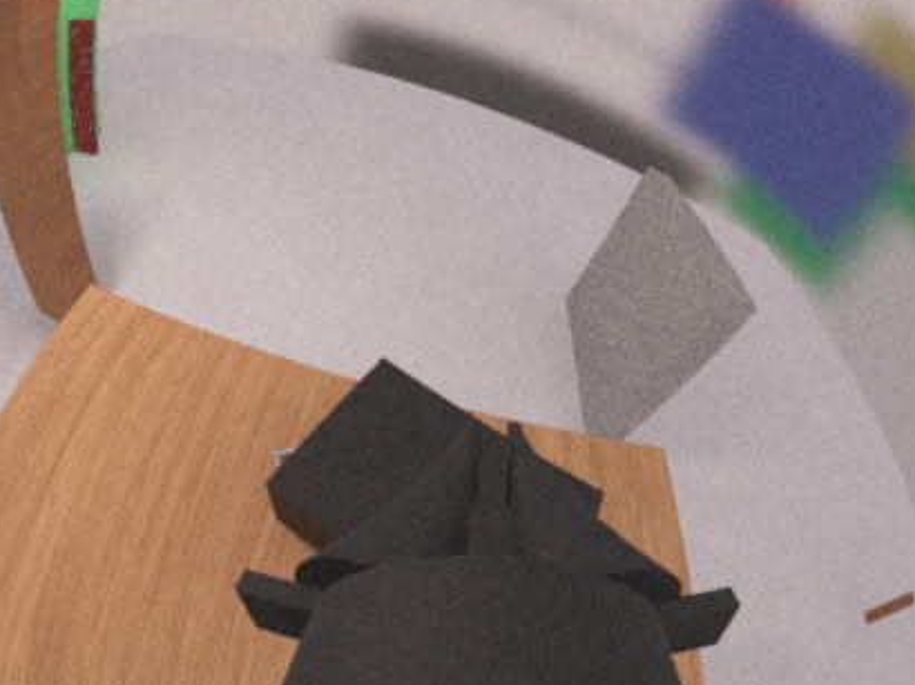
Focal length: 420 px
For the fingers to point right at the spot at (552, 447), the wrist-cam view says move down.
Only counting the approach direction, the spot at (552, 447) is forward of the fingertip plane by 31 centimeters.
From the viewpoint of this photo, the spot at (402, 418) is 32 centimeters away.
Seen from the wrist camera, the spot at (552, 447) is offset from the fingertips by 6 centimeters right.
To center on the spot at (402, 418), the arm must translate left.
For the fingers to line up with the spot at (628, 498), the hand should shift 16 centimeters right.
